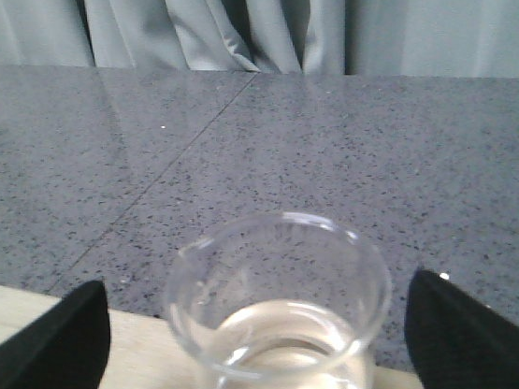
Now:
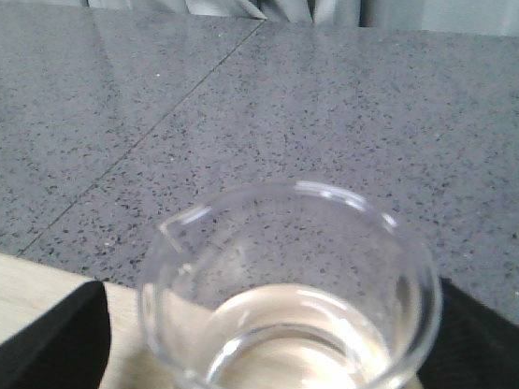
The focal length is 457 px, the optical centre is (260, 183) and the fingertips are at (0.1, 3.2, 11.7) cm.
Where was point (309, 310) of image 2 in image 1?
[299, 321]
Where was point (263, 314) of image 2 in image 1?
[264, 326]
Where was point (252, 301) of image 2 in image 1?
[254, 314]
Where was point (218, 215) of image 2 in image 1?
[223, 243]
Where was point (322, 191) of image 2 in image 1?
[303, 218]
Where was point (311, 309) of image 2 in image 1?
[300, 319]
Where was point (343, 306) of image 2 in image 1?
[324, 311]
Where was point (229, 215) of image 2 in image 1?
[232, 243]
